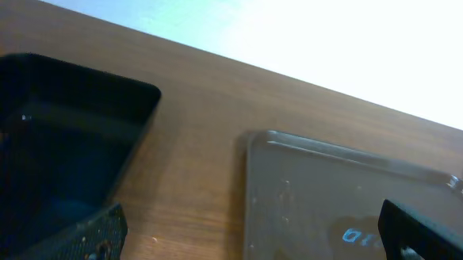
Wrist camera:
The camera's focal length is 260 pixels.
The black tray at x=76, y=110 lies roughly 33 centimeters from the fingertips.
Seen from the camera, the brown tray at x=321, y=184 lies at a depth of 36 centimeters.
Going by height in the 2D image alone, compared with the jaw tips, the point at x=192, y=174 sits higher.
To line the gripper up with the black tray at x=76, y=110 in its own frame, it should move 23 centimeters left and 6 centimeters down.
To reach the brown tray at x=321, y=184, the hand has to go right.
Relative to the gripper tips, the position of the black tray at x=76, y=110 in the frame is higher.
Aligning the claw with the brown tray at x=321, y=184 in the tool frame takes 9 centimeters right and 16 centimeters down.
